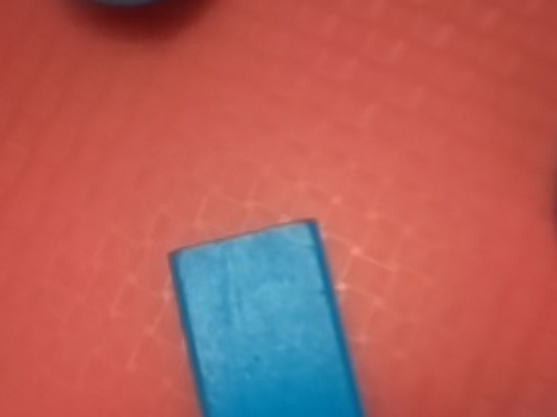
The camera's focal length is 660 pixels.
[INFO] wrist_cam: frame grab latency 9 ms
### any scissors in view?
no, none visible

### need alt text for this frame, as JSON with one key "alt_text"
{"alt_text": "A blue rectangular block on a red patterned surface, with a dark rounded object partly visible at the top left"}

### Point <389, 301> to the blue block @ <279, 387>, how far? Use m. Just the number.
0.032

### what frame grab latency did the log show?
9 ms

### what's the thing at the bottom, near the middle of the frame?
a blue rectangular block

